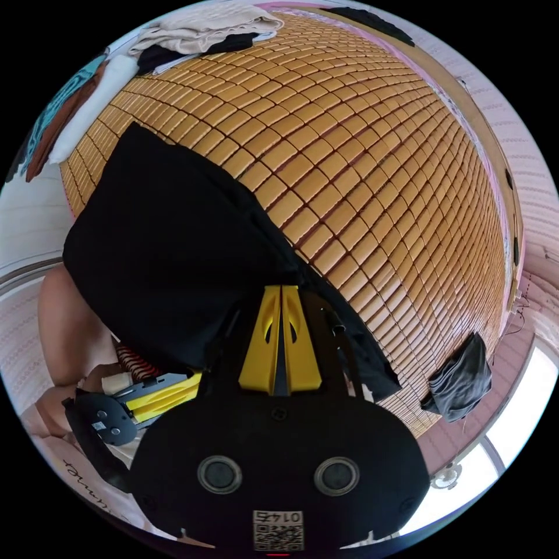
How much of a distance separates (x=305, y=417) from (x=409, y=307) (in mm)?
273

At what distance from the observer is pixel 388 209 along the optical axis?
0.588 ft

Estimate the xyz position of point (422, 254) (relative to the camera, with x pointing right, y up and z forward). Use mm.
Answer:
(230, 50, 204)

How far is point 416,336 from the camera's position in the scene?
238 mm

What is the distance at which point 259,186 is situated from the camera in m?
0.16

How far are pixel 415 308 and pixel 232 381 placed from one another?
30.1cm

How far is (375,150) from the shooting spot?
0.16m

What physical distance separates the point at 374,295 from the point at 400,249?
78mm

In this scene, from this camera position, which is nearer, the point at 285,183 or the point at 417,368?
the point at 285,183

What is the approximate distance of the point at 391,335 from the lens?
229 mm

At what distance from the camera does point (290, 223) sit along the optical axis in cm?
17.0

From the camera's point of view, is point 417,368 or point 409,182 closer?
point 409,182

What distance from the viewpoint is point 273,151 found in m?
0.15

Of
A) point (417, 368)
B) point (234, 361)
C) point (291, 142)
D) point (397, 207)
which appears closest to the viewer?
point (234, 361)

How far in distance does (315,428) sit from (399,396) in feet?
1.41

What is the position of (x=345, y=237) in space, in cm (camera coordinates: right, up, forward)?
(7.6, 5.6, 18.1)

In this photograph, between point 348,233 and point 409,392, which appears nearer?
point 348,233

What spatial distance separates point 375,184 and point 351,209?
5.6 cm

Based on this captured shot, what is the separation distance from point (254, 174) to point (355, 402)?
0.20 m

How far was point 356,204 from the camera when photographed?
0.567 feet

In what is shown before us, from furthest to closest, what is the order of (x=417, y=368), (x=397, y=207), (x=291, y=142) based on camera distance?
1. (x=417, y=368)
2. (x=397, y=207)
3. (x=291, y=142)

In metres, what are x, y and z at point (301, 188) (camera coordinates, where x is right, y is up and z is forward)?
(0.023, 0.107, 0.161)

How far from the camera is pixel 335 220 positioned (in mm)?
175
